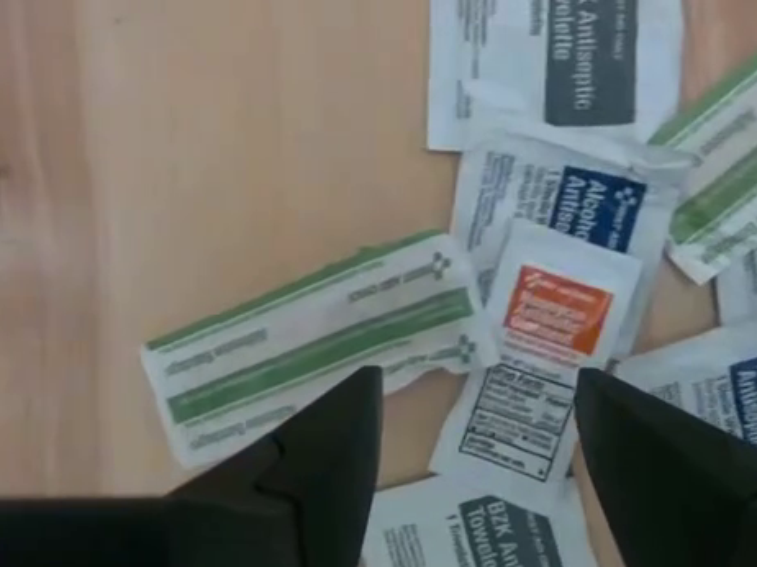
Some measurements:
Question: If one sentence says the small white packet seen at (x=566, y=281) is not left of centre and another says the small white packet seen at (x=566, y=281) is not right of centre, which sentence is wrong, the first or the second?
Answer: the second

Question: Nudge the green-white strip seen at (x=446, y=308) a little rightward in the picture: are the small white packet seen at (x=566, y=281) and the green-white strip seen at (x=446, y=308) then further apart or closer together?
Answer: closer together

